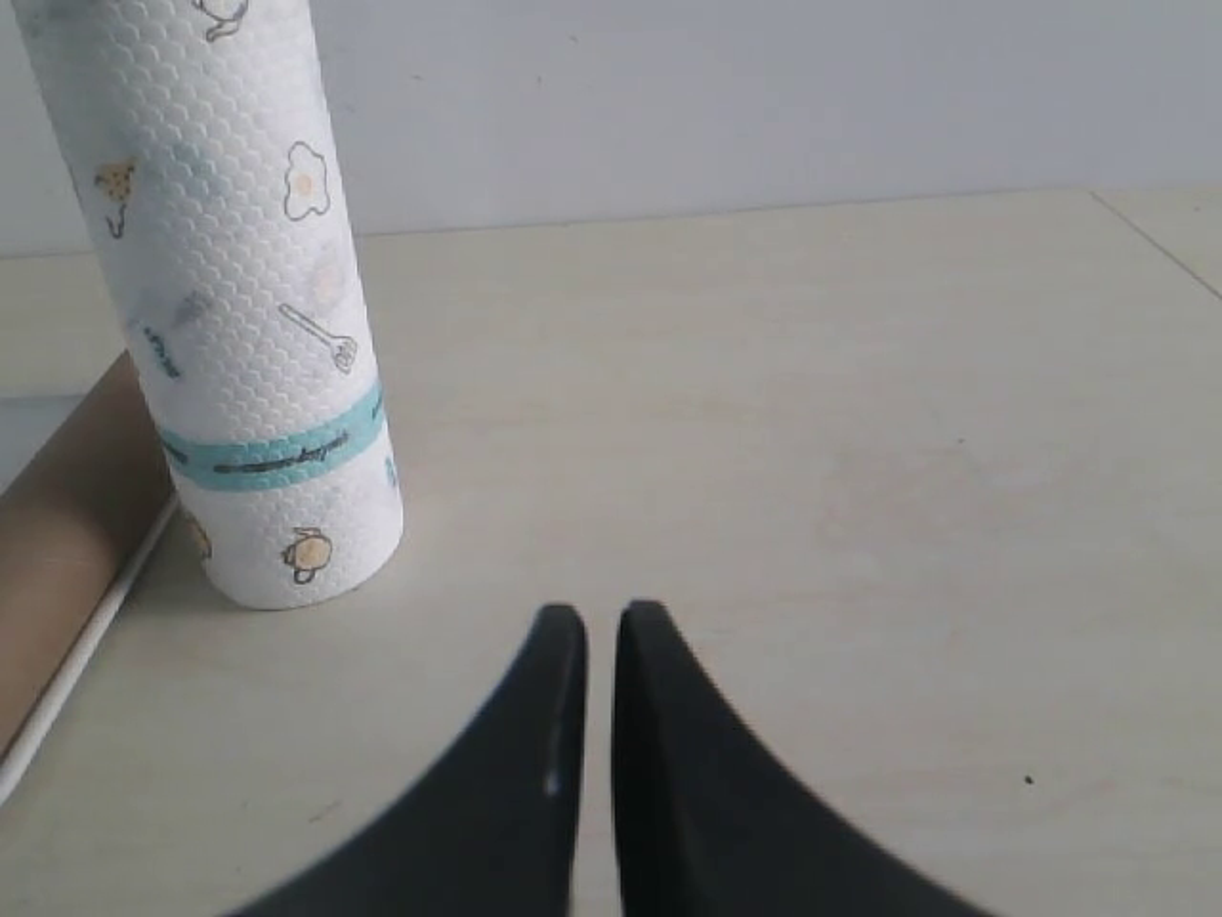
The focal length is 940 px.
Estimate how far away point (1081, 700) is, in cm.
31.8
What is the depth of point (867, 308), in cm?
54.9
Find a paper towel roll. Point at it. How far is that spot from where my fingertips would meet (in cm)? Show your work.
Where the fingertips would meet: pixel (603, 668), depth ≈ 12.0 cm
Paper towel roll: pixel (184, 104), depth ≈ 27.0 cm
Ahead = object depth - fingertip depth = 27.0 - 12.0 = 15.0 cm
Right of the fingertips ≈ -12.0 cm
Down from the fingertips ≈ -12.1 cm
Distance = sqrt(ahead^2 + right^2 + down^2) = sqrt(15.0^2 + (-12.0)^2 + (-12.1)^2) = 22.7 cm
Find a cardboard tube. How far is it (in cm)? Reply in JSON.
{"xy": [86, 497], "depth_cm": 37.0}
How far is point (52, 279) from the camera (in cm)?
64.9
